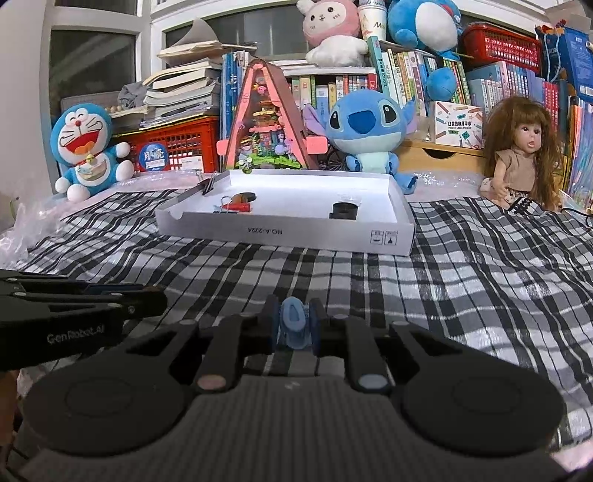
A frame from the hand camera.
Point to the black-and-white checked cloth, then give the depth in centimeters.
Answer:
(x=463, y=267), 23.1cm
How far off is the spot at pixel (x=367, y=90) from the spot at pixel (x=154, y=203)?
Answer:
42.4cm.
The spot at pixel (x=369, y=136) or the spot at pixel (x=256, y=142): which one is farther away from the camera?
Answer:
The spot at pixel (x=256, y=142).
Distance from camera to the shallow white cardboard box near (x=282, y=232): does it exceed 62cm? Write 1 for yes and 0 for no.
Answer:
0
